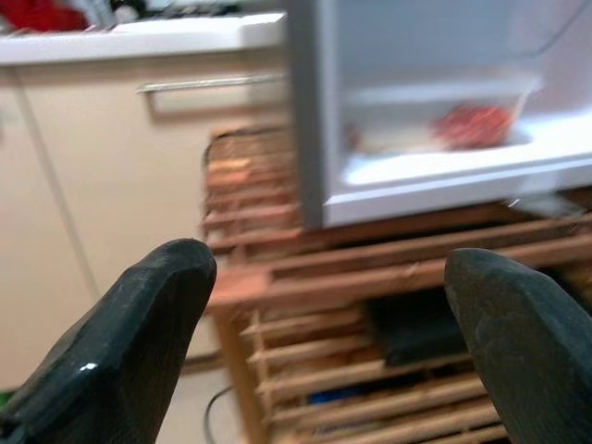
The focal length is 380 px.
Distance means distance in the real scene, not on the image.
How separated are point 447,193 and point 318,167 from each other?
0.408 feet

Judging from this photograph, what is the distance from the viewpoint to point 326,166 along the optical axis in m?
0.313

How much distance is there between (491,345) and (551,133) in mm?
441

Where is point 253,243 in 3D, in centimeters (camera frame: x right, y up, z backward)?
(-4.1, -1.8, -34.0)

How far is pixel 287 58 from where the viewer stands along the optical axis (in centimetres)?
26.4

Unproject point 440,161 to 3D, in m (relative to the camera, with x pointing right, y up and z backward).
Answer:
(0.139, 0.062, -0.368)

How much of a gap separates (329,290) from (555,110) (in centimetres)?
41.7

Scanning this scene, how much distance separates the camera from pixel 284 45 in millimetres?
260

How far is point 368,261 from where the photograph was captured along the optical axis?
0.312m

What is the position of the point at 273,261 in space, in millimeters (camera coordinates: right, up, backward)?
(-21, -30, -304)

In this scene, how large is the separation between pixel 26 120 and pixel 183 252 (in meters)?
0.729

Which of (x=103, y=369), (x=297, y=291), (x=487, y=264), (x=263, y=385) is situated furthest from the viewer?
(x=263, y=385)

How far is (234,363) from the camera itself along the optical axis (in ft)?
1.026

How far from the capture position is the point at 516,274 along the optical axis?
75mm

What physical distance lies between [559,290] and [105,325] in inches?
3.22

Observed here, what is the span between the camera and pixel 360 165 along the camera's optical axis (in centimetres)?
36.7

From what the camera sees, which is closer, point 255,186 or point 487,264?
point 487,264

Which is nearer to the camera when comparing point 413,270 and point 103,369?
point 103,369

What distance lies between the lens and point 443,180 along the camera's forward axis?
1.128 ft

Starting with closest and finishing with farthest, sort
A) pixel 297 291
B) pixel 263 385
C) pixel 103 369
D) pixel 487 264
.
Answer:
pixel 103 369 → pixel 487 264 → pixel 297 291 → pixel 263 385

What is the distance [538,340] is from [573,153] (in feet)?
1.299

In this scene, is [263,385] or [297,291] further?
[263,385]

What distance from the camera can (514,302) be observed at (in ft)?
0.233
